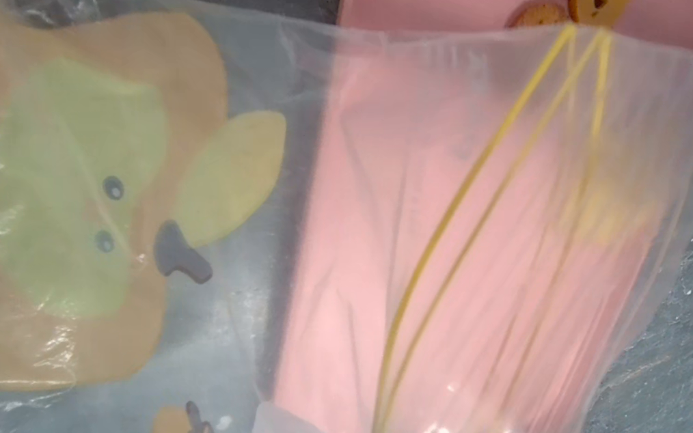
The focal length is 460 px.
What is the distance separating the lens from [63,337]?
0.173 meters

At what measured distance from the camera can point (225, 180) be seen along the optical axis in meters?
0.178

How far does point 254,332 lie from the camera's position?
0.199 meters

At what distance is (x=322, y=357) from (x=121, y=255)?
0.322 feet

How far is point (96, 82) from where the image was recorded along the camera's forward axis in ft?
0.512

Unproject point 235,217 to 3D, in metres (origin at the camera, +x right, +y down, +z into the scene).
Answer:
(-0.043, 0.001, 0.183)

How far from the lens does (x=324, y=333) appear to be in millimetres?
212

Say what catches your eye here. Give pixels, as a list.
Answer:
- resealable bag (488, 227)

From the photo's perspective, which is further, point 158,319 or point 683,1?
point 683,1

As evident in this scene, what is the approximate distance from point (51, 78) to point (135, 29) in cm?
2.9

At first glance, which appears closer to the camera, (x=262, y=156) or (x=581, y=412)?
(x=262, y=156)

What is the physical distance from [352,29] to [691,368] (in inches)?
16.03

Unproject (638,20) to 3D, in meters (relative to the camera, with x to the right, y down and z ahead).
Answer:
(0.145, -0.090, 0.232)

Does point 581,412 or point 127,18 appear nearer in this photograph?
point 127,18

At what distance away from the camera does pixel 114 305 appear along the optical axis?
0.175 m

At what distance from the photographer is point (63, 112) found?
0.154 metres

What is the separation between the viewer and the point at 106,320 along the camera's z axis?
0.176m

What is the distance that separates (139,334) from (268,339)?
5.2 centimetres
